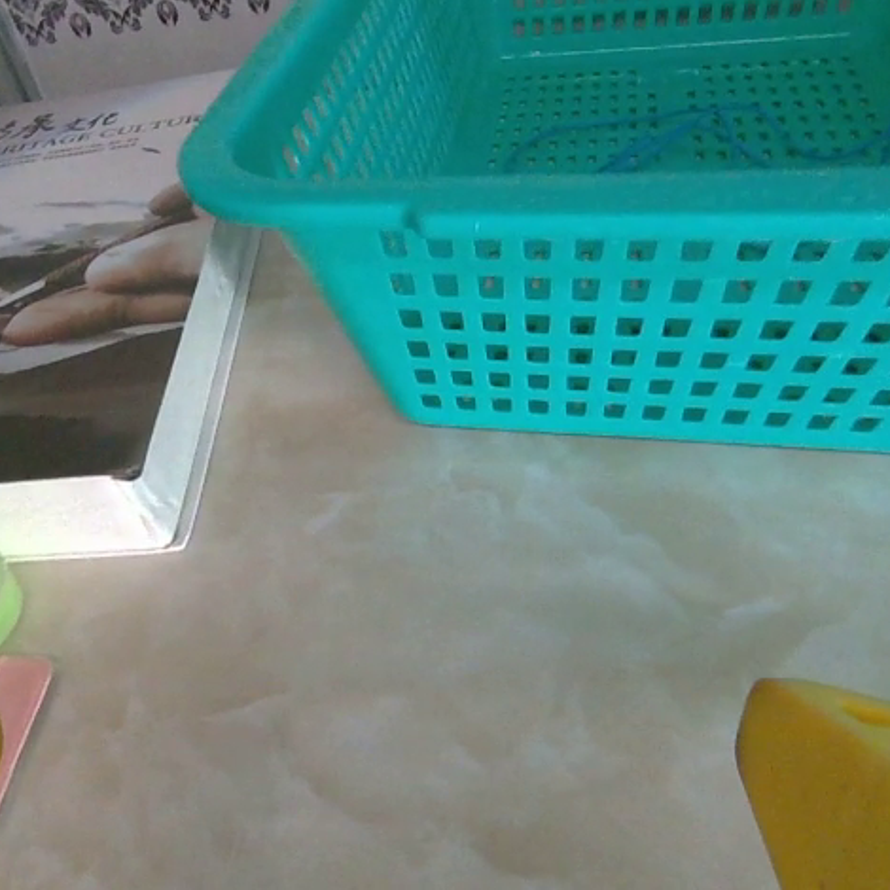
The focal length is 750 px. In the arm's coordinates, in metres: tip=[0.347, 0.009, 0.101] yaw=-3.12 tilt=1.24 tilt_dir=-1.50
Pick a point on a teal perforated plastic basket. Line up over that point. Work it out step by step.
Teal perforated plastic basket: at (737, 288)
Going straight down, the gripper lands: below the image
Error right in the image ≈ 0.080 m
Error up in the image ≈ 0.096 m
Image right, in the arm's axes = (cos(yaw), sin(yaw)) = (cos(-3.12), sin(-3.12)) = (-1.000, -0.022)
Image up, in the arm's axes = (-sin(yaw), cos(yaw)) = (0.022, -1.000)
Move = error right × image right + error up × image up = 0.080 × (-1.000, -0.022) + 0.096 × (0.022, -1.000) = (-0.078, -0.098) m
Goal = tip + move = (0.347, 0.009) + (-0.078, -0.098) = (0.269, -0.089) m
Length of the move = √((-0.078)² + (-0.098)²) = 0.125 m
Lined up before moving (within 0.02 m)? 0.125 ≥ 0.02, so no
